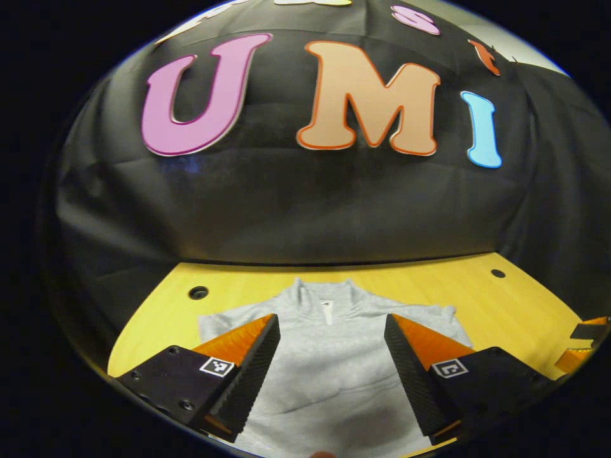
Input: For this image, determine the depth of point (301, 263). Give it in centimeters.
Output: 50.8cm
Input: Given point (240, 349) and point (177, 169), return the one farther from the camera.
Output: Point (177, 169)
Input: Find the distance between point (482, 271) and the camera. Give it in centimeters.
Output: 44.2cm
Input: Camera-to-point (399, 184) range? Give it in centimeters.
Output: 41.1cm
